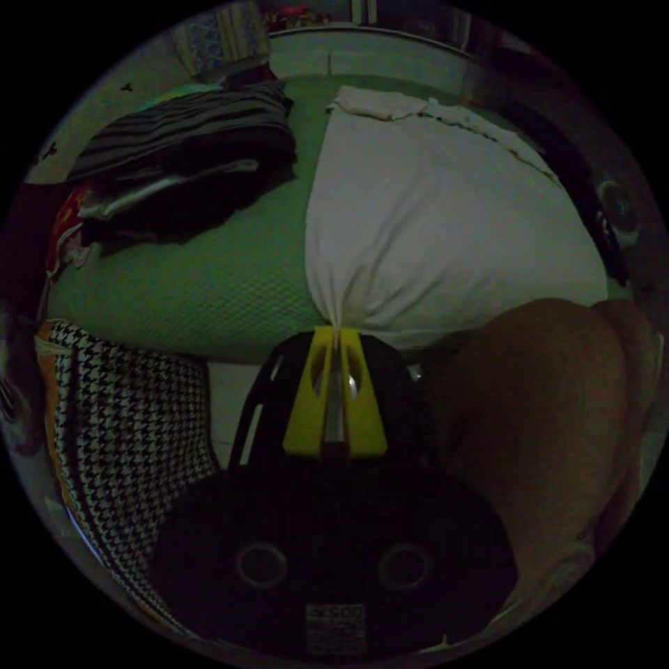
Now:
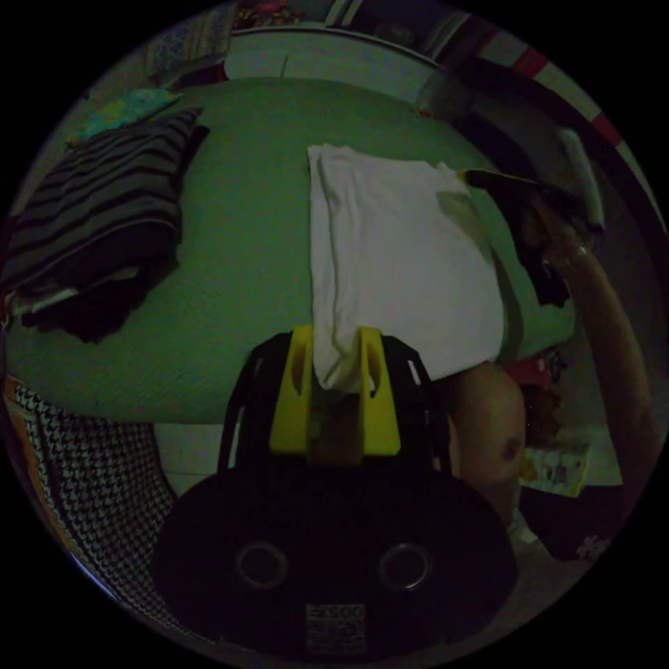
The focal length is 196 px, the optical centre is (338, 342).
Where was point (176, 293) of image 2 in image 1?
[292, 197]
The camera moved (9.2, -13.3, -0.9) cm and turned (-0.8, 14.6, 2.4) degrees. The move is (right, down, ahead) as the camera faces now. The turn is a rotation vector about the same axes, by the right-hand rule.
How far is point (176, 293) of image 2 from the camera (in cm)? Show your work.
In image 1: (292, 197)
Lens distortion: too large to triangulate
Depth: about 20.7 cm
